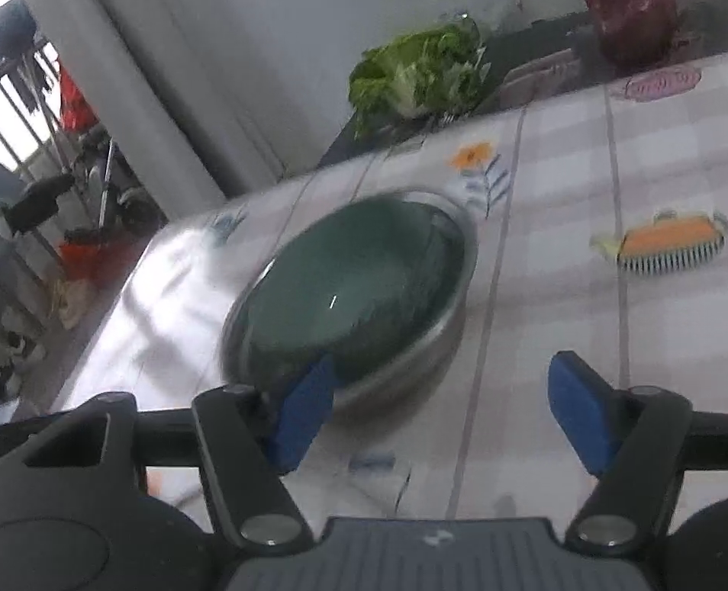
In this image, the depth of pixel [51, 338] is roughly 2.4 meters.
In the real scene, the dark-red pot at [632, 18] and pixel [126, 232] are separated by 2.4 meters, point to point.
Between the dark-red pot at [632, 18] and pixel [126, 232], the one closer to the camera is the dark-red pot at [632, 18].
